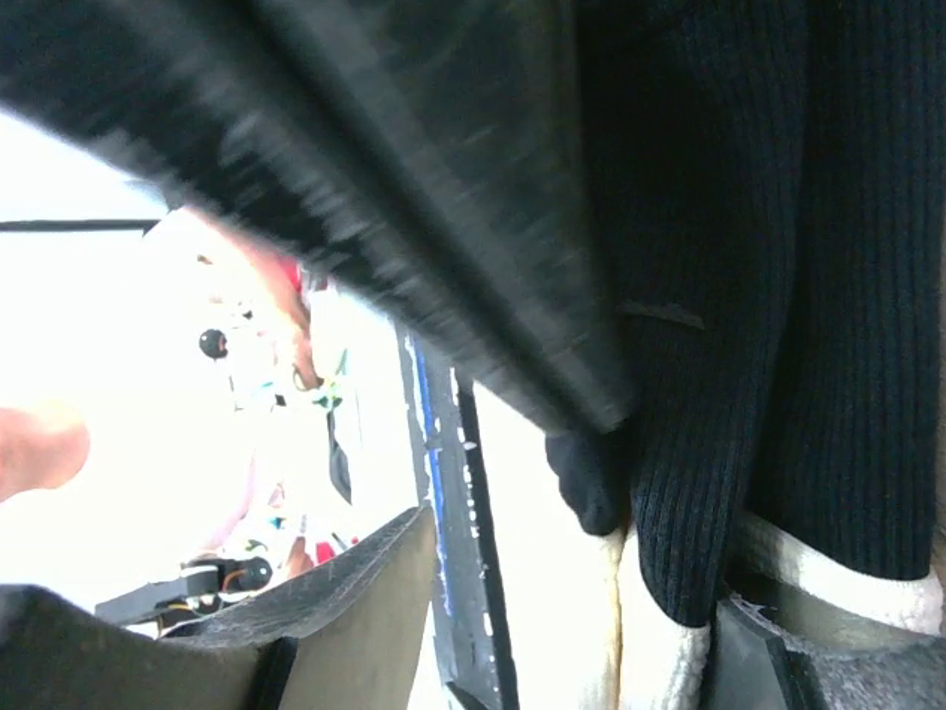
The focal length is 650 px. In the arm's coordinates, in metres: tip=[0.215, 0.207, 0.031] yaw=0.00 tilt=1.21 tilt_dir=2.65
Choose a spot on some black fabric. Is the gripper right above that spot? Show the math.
Black fabric: at (765, 97)
Spot straight below the gripper: (648, 492)
Offset right in the picture: about 0.043 m
Offset up in the picture: about 0.086 m
Picture right, in the arm's axes = (cos(yaw), sin(yaw)) = (cos(0.00), sin(0.00)) = (1.000, 0.000)
Picture up, in the arm's axes = (-sin(yaw), cos(yaw)) = (0.000, 1.000)
Move = offset right * picture right + offset up * picture up = 0.043 * (1.000, 0.000) + 0.086 * (0.000, 1.000) = (0.043, 0.086) m
Goal = tip + move = (0.215, 0.207) + (0.043, 0.086) = (0.258, 0.293) m
Distance to move = sqrt(0.043^2 + 0.086^2) = 0.096 m
Lined up (within 0.02 m)? 0.096 >= 0.02, so no
